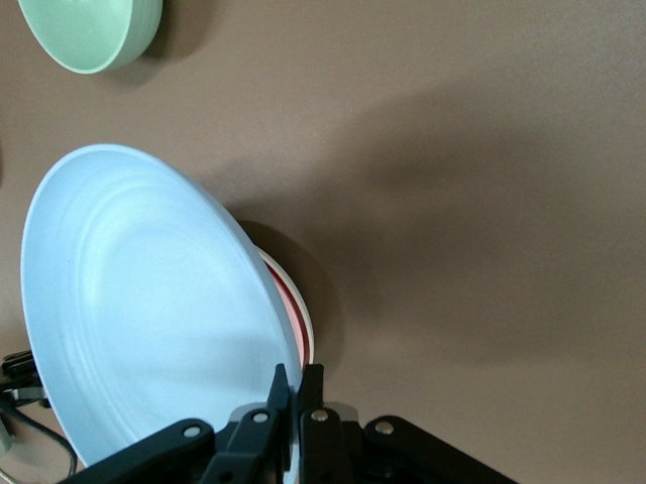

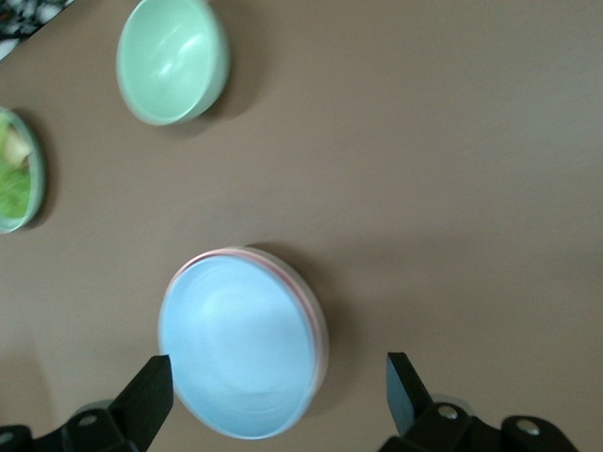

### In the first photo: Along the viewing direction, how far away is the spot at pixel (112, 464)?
4 inches.

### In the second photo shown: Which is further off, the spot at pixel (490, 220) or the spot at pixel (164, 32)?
The spot at pixel (164, 32).

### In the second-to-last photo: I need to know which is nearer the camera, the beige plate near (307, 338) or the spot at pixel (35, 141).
The beige plate near (307, 338).

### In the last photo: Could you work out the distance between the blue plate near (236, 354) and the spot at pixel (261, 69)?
12 inches.

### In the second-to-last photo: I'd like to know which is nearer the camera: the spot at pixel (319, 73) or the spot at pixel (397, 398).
The spot at pixel (319, 73).

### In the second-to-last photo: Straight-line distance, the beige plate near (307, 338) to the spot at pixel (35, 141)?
15 inches.

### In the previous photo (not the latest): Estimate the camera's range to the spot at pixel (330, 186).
12 inches.

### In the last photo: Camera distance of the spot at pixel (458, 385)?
13 inches.

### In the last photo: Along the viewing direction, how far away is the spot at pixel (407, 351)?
14 inches.

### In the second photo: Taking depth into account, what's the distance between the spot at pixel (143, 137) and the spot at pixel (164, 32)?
5 inches.

